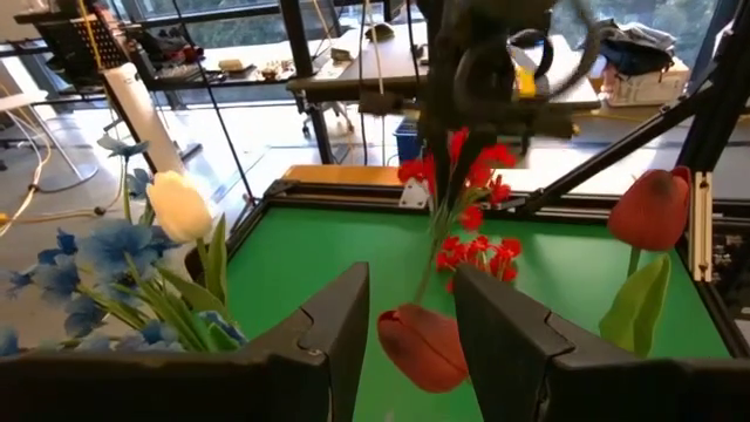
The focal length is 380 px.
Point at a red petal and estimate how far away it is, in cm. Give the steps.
Position in the image: (647, 222)
Endpoints: (645, 248), (652, 170)
Apparent span = √((652 - 645)² + (248 - 170)²) = 78 px
Actual span ≈ 4.3 cm
Distance from the camera = focal length · actual span / apparent span = 380 · 4.3 / 78 = 20.9 cm
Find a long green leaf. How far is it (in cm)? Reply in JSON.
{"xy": [628, 322], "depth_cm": 21.3}
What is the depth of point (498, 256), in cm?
57.7
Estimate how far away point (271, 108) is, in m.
4.019
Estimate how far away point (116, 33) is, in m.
2.023
